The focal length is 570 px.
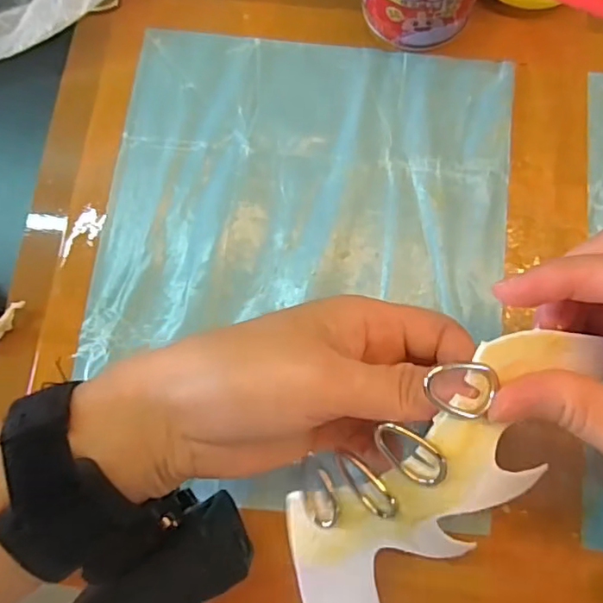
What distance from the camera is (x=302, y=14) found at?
0.32 meters

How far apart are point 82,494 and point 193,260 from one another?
134 mm

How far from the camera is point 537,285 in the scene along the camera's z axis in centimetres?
17.1

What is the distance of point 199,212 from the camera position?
31.1 centimetres

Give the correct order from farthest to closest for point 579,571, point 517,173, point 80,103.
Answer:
1. point 80,103
2. point 517,173
3. point 579,571

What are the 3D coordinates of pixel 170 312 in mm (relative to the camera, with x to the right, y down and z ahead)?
(-67, 5, 303)

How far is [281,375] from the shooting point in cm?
19.2

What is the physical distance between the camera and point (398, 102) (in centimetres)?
30.5

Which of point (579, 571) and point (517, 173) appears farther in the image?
point (517, 173)

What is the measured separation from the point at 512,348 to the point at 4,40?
0.31 metres

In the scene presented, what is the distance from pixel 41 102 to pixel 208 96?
9.6 centimetres

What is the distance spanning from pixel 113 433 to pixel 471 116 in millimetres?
234

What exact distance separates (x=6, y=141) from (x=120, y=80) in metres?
0.07

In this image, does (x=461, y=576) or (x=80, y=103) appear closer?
(x=461, y=576)

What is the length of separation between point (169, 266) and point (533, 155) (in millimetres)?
203

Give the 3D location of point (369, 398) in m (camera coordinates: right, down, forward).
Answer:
(0.024, 0.032, 0.196)

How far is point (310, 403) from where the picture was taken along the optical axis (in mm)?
191

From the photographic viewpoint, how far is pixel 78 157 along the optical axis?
1.059 feet

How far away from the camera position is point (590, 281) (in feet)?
0.55

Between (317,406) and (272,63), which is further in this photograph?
(272,63)

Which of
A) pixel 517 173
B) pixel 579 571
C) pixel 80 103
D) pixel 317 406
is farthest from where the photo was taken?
pixel 80 103

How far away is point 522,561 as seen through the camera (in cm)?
26.8

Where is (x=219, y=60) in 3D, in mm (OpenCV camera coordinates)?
(-46, -137, 321)
